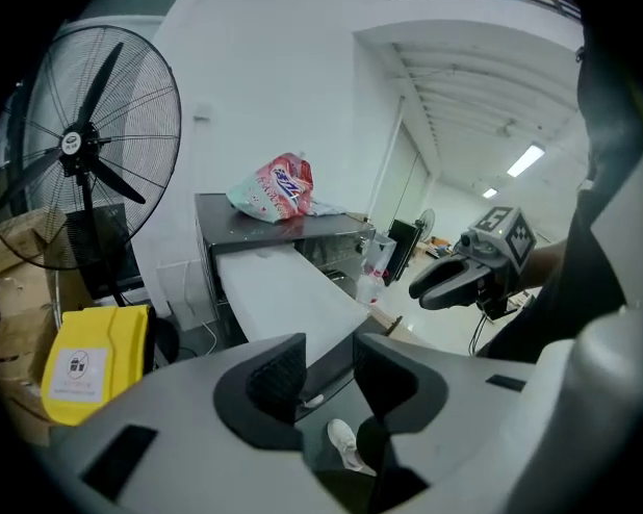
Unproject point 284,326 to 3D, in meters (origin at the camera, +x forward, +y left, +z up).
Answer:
(0.198, 0.050, -0.093)

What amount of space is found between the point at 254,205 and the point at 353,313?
33.6 centimetres

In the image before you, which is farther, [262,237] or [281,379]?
[262,237]

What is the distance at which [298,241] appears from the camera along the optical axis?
37.2 centimetres

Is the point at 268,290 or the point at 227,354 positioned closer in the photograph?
the point at 227,354

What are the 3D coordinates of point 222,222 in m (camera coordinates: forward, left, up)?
(0.335, 0.236, 0.083)

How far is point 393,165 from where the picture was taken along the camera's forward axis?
2.345 meters

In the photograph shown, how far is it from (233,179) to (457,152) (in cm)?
433.3

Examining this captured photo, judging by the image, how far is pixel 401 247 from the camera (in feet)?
7.125

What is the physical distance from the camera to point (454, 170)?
10.899 feet

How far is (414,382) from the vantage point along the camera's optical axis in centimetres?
4.6

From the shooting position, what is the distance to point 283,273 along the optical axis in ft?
0.968

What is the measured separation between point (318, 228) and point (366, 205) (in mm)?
1855

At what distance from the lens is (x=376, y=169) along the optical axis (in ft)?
5.911

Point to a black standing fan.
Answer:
[71,146]

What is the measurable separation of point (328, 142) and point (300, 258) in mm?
1234

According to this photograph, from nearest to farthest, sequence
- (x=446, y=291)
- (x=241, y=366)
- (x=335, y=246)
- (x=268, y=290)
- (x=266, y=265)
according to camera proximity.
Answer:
(x=241, y=366) < (x=446, y=291) < (x=268, y=290) < (x=266, y=265) < (x=335, y=246)

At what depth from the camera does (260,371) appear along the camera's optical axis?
6.5 centimetres
